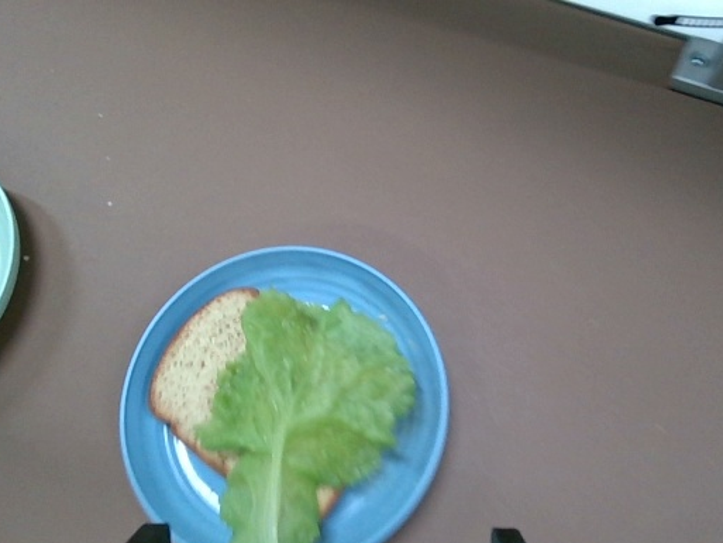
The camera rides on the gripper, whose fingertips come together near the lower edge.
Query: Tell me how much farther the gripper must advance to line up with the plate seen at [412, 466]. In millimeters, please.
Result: About 150 mm along the axis.
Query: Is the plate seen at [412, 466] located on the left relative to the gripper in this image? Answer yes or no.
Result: no
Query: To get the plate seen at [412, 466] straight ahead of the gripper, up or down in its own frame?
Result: Go down.
